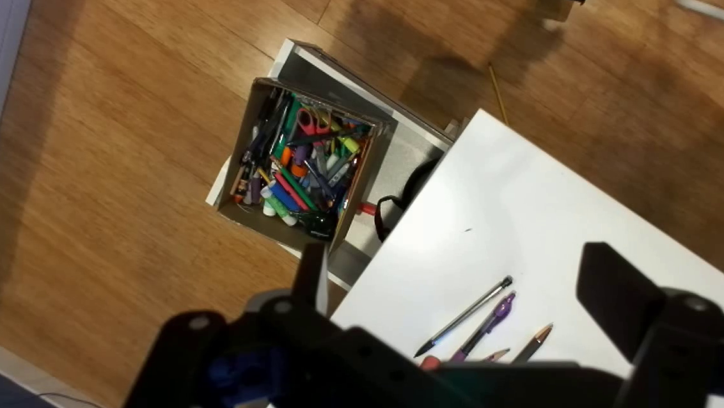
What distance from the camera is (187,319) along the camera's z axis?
0.107 m

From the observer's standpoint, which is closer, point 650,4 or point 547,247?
point 547,247

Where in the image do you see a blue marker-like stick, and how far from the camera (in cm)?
(283, 197), 77.5 cm

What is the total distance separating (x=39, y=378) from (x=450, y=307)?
1.849 meters

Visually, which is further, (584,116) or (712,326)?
(584,116)

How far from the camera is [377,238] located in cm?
93.6

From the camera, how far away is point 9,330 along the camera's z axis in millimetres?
1731

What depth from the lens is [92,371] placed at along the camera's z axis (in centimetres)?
169.4

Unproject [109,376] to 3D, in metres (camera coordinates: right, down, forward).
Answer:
(-0.909, 0.622, 1.682)

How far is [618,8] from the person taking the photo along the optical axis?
1.042 meters

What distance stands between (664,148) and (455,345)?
34.36 inches

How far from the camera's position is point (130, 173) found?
144.8 cm

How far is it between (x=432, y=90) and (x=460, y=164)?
74.4 centimetres

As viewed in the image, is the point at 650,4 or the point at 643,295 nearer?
the point at 643,295

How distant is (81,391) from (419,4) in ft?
5.789

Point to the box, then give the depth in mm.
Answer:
(252, 219), 788 mm

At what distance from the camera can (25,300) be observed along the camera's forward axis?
1.678 metres

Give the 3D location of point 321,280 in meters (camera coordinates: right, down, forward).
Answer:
(-0.012, 0.022, 0.135)

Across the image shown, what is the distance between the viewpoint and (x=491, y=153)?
1.530 ft
